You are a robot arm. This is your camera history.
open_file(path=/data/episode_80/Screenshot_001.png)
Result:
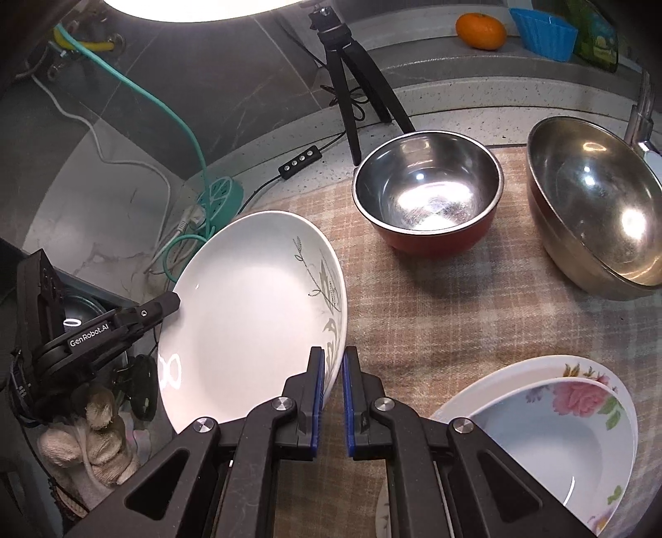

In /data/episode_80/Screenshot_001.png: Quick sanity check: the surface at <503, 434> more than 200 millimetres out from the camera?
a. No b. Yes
a
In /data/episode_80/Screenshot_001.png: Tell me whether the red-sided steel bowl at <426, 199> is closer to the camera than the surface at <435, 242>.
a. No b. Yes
a
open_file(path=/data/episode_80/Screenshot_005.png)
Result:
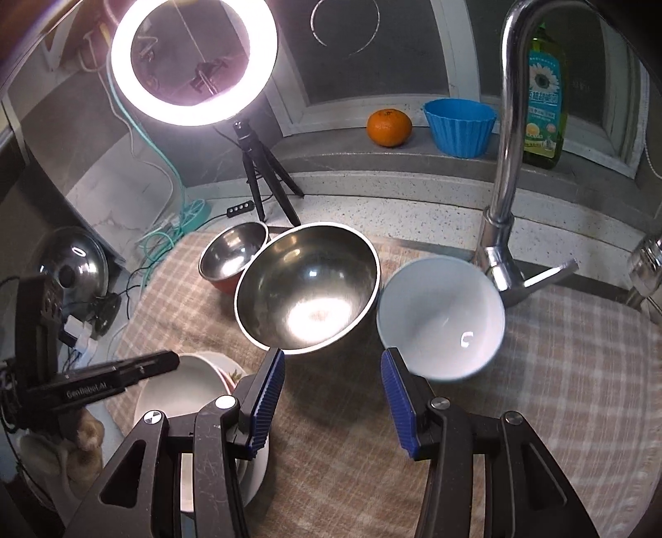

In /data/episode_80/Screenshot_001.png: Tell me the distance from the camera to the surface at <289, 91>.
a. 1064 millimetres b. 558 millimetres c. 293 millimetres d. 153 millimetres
c
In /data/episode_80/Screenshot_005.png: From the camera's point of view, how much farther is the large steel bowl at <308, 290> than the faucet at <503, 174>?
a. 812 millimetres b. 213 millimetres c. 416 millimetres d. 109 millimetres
d
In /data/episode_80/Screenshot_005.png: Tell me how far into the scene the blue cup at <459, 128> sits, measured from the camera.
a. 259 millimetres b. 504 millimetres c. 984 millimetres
a
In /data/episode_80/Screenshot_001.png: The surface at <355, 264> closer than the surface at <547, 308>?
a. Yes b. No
b
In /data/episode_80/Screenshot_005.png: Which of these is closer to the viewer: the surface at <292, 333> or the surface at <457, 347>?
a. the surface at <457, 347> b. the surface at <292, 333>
a
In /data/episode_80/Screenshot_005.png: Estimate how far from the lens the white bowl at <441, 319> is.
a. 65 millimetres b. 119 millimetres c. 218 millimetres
c
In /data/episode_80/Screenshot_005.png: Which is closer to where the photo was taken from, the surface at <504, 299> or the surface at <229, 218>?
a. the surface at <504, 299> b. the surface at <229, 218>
a
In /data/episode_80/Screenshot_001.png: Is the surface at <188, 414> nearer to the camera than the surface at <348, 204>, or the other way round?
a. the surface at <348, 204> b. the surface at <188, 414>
b
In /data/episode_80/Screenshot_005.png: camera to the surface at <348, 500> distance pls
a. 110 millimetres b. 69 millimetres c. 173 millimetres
c
